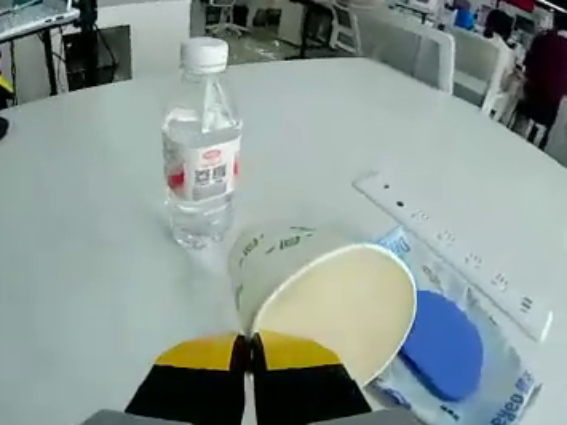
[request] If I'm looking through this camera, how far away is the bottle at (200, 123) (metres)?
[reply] approx. 0.228 metres
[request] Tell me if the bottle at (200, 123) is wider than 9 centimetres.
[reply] no
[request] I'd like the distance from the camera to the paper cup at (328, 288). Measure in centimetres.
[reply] approx. 11.7 centimetres
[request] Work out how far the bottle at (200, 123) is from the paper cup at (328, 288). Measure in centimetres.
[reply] approx. 14.8 centimetres
